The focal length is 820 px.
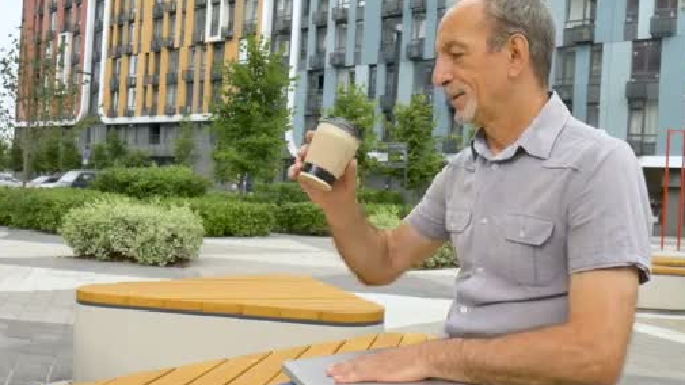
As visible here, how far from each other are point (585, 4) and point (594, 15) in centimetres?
82

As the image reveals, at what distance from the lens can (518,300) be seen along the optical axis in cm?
190

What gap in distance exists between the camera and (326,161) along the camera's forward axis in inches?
79.7

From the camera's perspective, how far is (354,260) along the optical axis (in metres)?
2.46

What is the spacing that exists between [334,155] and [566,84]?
39203 mm

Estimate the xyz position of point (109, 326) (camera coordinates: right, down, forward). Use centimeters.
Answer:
(-133, 76, 471)

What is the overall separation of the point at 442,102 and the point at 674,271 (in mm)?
34301

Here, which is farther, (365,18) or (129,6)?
(129,6)

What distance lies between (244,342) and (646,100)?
35880 millimetres

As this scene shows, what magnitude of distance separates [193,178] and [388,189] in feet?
81.2

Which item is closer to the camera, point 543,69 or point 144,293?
point 543,69

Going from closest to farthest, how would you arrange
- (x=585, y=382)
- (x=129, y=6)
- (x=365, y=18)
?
(x=585, y=382) → (x=365, y=18) → (x=129, y=6)

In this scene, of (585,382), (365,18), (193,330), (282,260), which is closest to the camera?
(585,382)

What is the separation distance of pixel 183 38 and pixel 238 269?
46.8 meters

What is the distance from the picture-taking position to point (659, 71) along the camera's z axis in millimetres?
36683

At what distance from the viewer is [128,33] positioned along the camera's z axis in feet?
203

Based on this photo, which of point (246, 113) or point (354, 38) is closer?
point (246, 113)

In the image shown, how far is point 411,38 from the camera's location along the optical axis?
4477 centimetres

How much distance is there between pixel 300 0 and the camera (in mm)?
50043

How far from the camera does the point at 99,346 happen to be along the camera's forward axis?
186 inches

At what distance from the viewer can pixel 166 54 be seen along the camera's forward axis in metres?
58.2

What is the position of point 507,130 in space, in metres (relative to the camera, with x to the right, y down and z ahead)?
(0.41, -0.15, 2.04)

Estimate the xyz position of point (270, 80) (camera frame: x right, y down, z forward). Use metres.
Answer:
(-2.21, -3.44, 25.31)
